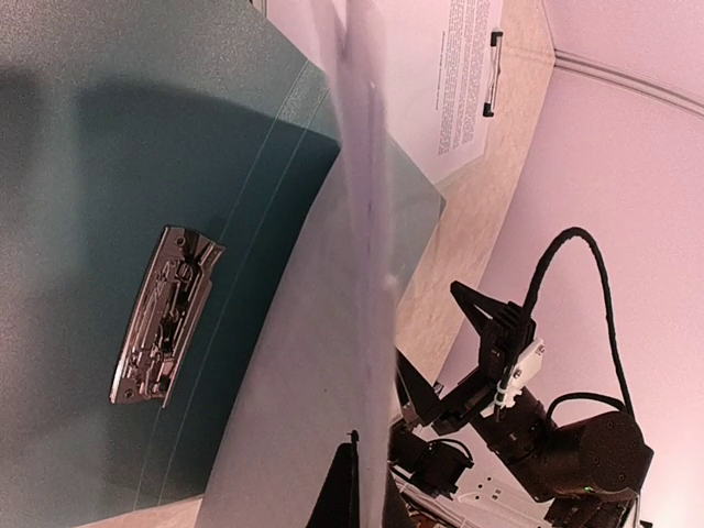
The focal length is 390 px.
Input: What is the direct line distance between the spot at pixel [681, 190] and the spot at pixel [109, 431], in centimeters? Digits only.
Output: 85.5
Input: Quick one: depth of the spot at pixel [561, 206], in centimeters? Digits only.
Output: 66.7
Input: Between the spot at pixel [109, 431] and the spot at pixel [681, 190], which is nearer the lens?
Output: spot at pixel [109, 431]
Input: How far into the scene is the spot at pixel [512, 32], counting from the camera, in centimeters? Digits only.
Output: 38.0
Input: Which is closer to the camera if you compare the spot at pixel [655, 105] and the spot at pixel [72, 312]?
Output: spot at pixel [72, 312]
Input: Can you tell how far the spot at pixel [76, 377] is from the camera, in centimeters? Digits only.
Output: 14.4
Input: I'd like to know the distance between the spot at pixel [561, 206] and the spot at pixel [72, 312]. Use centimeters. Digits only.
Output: 75.5
